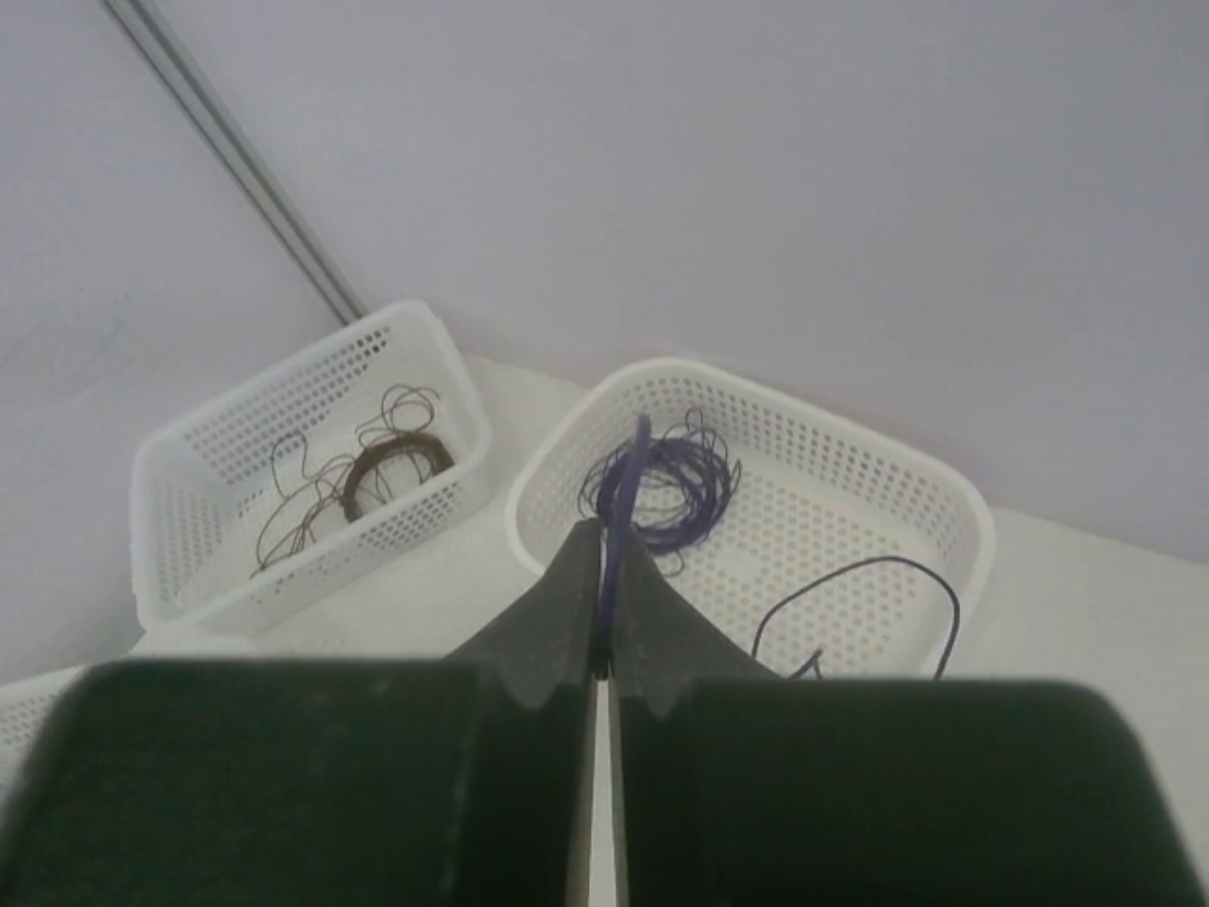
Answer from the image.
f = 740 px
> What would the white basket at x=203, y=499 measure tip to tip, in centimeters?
35.4
